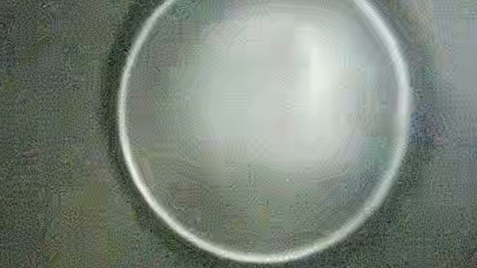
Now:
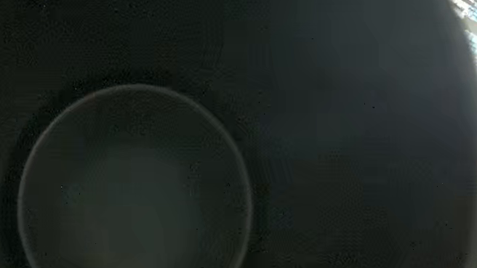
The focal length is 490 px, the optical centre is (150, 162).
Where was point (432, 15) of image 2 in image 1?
moved
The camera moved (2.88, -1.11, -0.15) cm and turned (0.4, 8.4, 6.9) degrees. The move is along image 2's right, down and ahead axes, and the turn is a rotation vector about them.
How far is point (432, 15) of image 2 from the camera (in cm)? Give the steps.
In image 1: it moved, so can't triangulate
Estimated depth ≈ 6.2 cm
